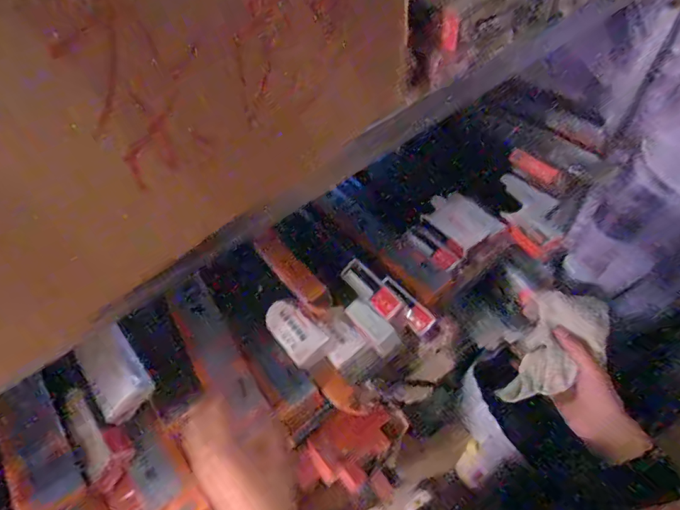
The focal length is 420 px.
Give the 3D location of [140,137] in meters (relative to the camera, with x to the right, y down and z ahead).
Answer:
(-0.210, -0.123, 0.434)

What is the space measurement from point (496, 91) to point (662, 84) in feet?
0.67

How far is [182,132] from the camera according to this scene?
45.9cm

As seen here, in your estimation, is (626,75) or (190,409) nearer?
(190,409)

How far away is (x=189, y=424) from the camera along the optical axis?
0.39 metres

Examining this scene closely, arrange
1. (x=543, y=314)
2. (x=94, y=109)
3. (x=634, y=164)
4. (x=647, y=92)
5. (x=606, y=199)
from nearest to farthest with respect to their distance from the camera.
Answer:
(x=94, y=109), (x=543, y=314), (x=647, y=92), (x=634, y=164), (x=606, y=199)

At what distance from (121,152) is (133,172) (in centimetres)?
2.2

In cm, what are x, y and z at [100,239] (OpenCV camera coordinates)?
(-24.6, -1.6, 42.3)

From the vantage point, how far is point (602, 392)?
42.1 cm

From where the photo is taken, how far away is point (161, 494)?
37.2 cm

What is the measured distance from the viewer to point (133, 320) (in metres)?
0.42

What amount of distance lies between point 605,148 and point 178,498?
72.6cm

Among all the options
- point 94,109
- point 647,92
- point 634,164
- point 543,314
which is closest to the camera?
point 94,109

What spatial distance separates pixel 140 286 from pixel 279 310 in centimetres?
14.7

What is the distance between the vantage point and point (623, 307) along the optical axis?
2.628ft

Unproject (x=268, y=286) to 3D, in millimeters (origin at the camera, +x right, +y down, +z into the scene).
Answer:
(-81, 35, 469)

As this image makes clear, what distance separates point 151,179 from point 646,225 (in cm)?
74.0

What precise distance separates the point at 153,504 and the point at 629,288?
2.704 ft

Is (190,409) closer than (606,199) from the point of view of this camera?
Yes

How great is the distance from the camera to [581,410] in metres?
0.43

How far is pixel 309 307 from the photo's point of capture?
0.46 m

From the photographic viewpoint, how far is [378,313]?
45.0 cm

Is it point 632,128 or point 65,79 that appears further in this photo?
point 632,128
